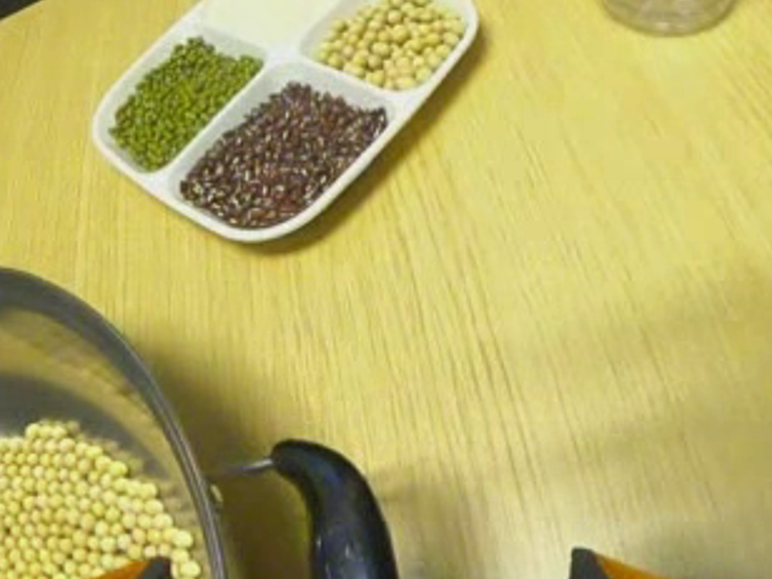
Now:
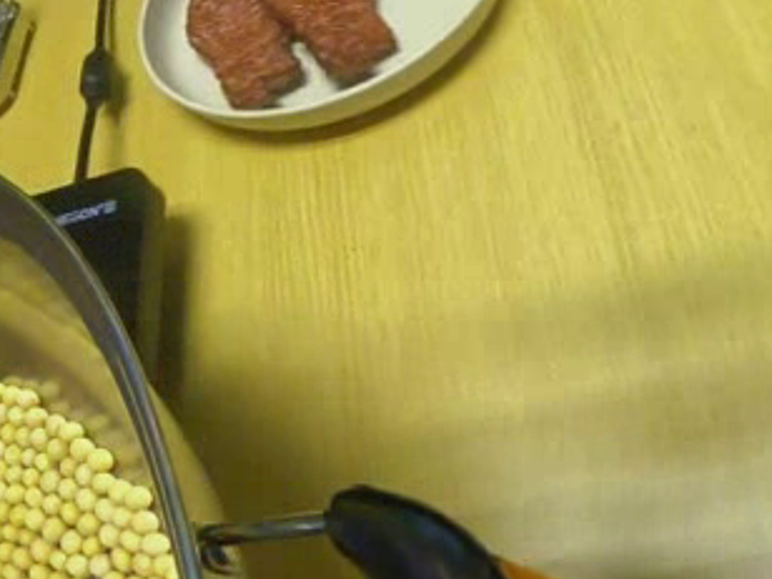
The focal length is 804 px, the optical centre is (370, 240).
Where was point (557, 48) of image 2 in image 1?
out of view
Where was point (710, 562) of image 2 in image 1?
out of view
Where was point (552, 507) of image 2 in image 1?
out of view
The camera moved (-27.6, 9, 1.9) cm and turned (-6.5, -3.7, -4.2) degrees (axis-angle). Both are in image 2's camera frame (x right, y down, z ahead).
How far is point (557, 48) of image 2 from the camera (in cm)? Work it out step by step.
In image 1: out of view, so can't triangulate
Estimated depth ≈ 35.7 cm
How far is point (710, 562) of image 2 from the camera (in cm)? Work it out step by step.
In image 1: out of view, so can't triangulate
Estimated depth ≈ 22.7 cm
